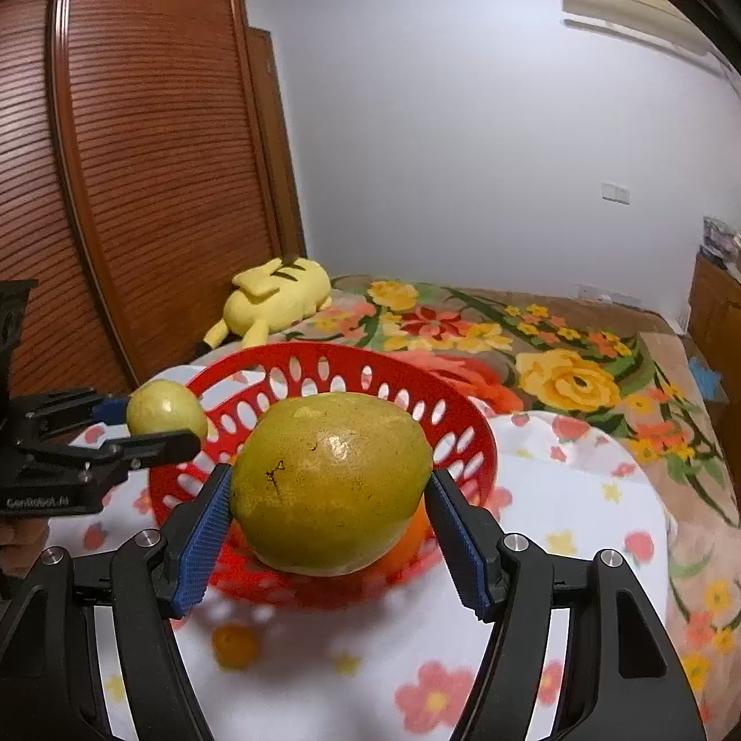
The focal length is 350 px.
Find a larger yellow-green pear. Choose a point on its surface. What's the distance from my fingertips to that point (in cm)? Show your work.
Where the fingertips would meet: at (334, 474), depth ≈ 12.9 cm
Larger yellow-green pear: at (335, 485), depth ≈ 8.9 cm
Ahead = object depth - fingertip depth = 8.9 - 12.9 = -4.0 cm
Right of the fingertips ≈ 0.0 cm
Down from the fingertips ≈ -0.8 cm
Straight-line distance = sqrt(ahead^2 + right^2 + down^2) = sqrt((-4.0)^2 + 0.0^2 + (-0.8)^2) = 4.1 cm
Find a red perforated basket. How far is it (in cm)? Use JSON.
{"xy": [460, 416], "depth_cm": 24.7}
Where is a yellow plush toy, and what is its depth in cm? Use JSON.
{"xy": [278, 297], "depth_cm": 105.4}
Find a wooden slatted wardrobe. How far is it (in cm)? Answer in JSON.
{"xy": [113, 171], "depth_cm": 64.5}
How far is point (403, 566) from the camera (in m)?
0.16
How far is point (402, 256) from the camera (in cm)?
207.9
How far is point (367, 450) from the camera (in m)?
0.10
